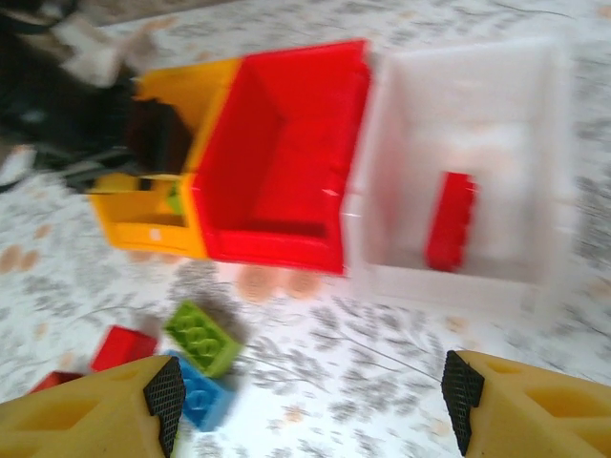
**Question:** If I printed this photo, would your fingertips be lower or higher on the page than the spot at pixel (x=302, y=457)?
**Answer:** The fingertips are higher in the photo.

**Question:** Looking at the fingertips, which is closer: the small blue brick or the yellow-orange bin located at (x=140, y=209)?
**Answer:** Closer one's the small blue brick.

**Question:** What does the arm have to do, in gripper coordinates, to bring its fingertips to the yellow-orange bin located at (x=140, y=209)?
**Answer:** Shift 0.169 m left, 0.070 m down and 0.282 m forward.

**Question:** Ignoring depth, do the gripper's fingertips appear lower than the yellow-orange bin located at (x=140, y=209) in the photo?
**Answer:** Yes.

